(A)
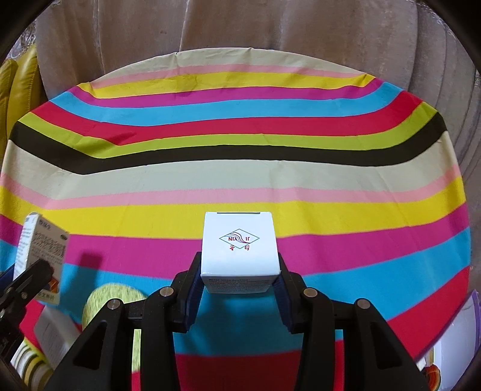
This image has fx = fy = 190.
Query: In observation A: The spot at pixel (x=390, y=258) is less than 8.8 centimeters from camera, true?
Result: no
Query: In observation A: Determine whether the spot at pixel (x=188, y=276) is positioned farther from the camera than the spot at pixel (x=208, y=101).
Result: no
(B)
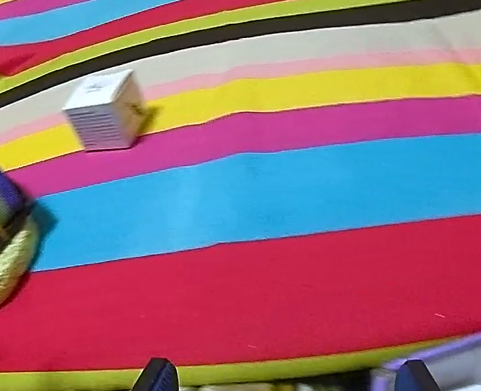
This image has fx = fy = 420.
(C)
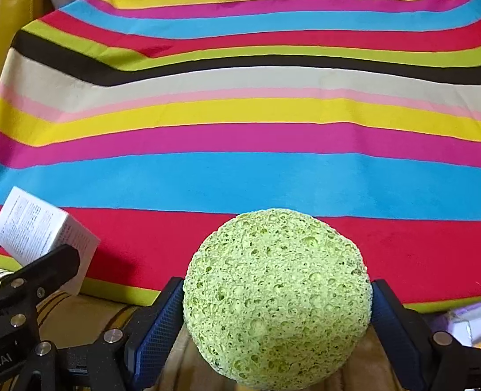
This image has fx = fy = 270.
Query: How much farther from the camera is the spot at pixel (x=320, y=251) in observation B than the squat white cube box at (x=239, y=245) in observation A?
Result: 10 centimeters
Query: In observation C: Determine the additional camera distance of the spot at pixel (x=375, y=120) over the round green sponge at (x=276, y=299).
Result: 15 centimeters
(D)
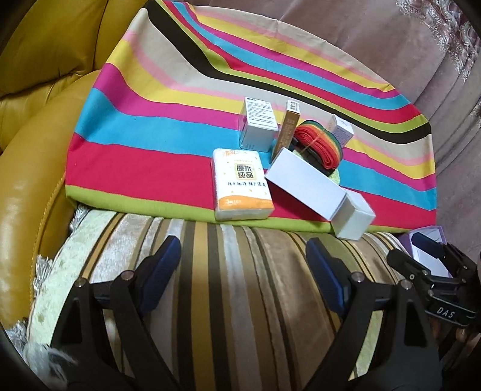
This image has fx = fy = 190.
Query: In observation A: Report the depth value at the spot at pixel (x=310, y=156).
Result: 27 centimeters
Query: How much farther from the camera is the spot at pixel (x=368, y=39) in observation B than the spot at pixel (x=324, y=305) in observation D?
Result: 23 centimeters
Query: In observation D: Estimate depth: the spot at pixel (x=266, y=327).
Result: 9 centimeters
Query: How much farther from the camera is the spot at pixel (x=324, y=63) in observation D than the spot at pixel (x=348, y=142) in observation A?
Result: 18 centimeters
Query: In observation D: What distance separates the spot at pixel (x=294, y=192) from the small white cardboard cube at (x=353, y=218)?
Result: 7 centimeters
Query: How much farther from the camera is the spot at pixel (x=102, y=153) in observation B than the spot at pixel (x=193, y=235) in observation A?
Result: 12 centimeters
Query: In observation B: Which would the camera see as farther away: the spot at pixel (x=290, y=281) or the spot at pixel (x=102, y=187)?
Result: the spot at pixel (x=102, y=187)
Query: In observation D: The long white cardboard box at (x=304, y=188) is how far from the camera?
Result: 17 centimeters
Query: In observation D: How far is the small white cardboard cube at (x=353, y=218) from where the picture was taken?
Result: 16 centimeters
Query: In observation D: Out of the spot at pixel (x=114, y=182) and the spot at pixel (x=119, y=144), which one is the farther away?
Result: the spot at pixel (x=119, y=144)
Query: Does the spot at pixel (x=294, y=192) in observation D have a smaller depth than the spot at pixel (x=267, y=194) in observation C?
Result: yes
